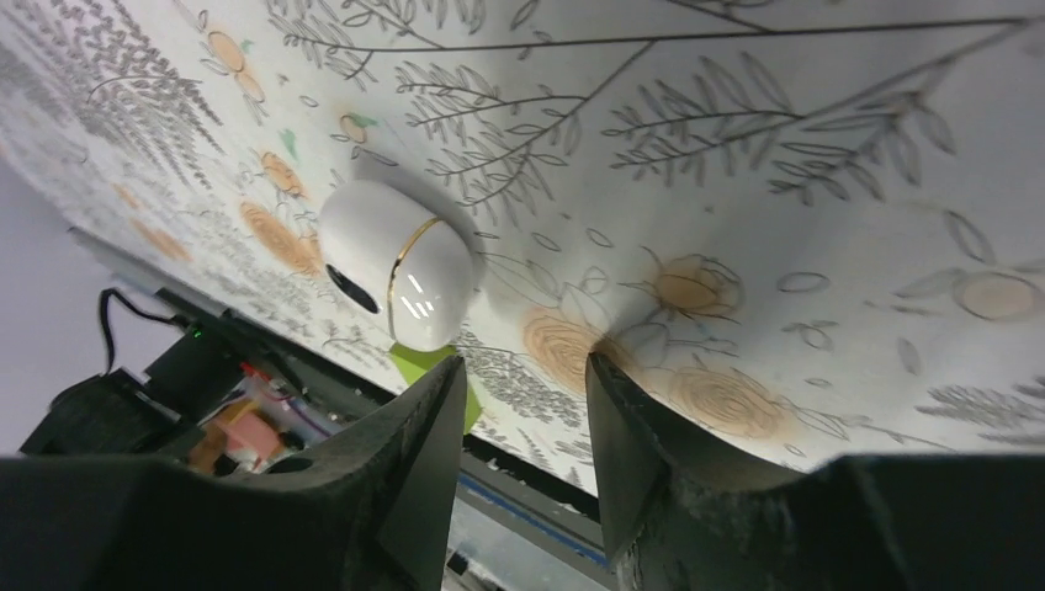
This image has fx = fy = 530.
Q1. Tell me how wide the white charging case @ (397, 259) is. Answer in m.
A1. 0.047

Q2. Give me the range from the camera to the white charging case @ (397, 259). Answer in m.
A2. 0.129

